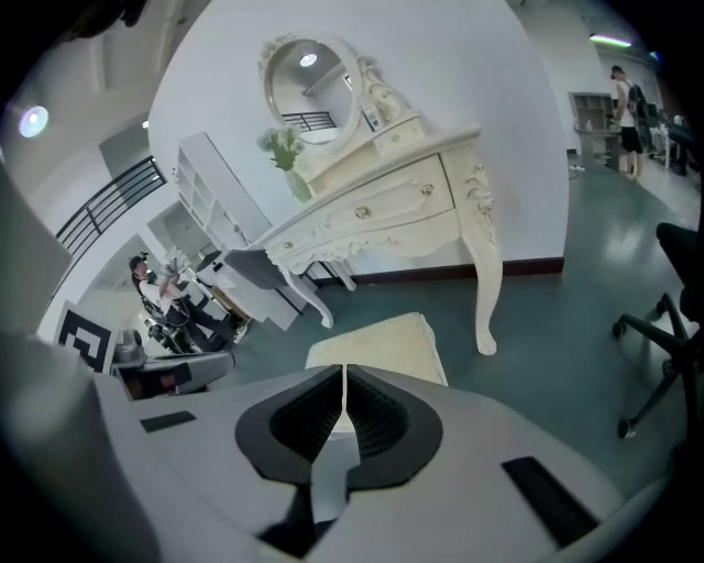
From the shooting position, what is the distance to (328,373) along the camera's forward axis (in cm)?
9.3

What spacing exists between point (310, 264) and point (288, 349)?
89.7cm

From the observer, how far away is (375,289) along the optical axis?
4.113ft

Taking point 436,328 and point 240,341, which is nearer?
point 436,328

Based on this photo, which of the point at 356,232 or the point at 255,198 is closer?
the point at 356,232

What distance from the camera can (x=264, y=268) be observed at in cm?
96.1

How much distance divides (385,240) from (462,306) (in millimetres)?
654

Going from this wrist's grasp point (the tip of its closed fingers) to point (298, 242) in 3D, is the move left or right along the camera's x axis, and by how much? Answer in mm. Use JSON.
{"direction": "left", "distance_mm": 201}

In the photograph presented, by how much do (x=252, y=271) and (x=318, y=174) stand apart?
2.416 ft

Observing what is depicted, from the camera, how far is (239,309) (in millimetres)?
2130

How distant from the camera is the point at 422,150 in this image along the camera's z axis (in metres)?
0.244

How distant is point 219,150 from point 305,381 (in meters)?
1.789

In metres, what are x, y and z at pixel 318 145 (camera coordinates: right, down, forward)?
(-0.151, -0.674, 0.666)

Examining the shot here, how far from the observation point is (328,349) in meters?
0.472

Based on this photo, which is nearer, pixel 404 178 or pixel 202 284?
pixel 404 178

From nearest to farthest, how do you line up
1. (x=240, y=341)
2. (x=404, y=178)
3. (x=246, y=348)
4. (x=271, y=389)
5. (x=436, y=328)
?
(x=271, y=389) → (x=404, y=178) → (x=436, y=328) → (x=246, y=348) → (x=240, y=341)

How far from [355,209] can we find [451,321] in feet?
2.381

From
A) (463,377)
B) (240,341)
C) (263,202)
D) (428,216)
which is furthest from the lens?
(240,341)

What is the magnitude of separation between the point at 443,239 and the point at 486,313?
12.07 inches

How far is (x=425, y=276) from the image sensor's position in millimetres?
1029

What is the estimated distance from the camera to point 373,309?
3.695 feet

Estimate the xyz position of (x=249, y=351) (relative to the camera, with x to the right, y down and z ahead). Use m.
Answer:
(-1.112, 0.749, 1.606)

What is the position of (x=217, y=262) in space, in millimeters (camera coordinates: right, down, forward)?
(-1931, -316, 2044)

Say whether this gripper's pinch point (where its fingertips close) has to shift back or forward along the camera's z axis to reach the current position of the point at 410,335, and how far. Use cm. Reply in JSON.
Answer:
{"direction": "forward", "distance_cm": 26.8}

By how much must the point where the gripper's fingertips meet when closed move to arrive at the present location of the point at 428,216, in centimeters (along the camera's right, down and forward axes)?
(18.1, -20.3, 22.4)

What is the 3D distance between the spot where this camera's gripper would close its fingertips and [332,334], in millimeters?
1099

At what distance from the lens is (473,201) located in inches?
10.58
